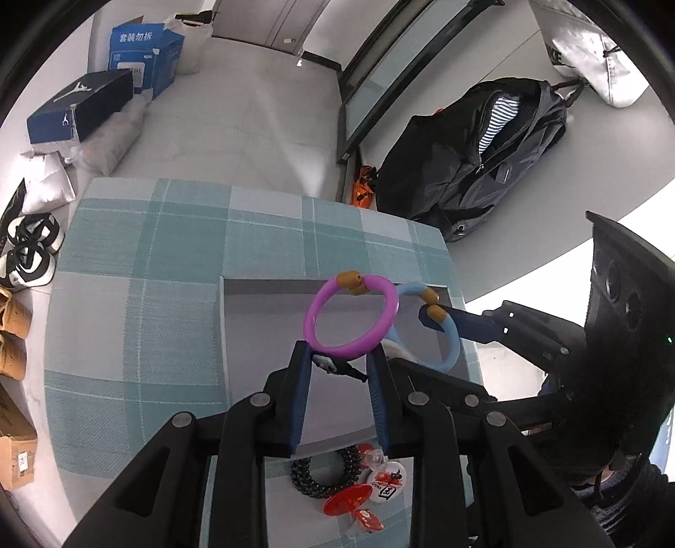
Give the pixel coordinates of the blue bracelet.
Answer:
(454, 351)

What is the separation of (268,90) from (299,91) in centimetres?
21.4

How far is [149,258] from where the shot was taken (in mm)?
157

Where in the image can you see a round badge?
[388, 481]

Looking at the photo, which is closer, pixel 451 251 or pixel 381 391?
pixel 381 391

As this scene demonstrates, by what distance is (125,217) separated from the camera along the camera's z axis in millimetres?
154

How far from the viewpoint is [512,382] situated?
1065mm

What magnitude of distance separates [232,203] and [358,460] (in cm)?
23.7

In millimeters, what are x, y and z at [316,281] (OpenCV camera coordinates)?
(-13, -4, 165)

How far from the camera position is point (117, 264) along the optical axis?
14.1cm

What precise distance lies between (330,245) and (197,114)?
100.9 centimetres

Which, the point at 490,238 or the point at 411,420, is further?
the point at 490,238

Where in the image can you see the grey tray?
[252,332]

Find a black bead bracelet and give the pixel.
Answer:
[320, 471]

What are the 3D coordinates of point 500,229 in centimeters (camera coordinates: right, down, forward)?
(32.0, -11.4, 42.9)

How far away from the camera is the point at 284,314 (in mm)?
181

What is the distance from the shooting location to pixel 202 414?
140mm

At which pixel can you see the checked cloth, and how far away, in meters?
(147, 295), 0.148 meters

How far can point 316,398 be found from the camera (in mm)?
177

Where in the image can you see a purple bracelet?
[382, 326]

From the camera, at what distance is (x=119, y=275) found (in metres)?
0.140

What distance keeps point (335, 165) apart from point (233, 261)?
0.951 m
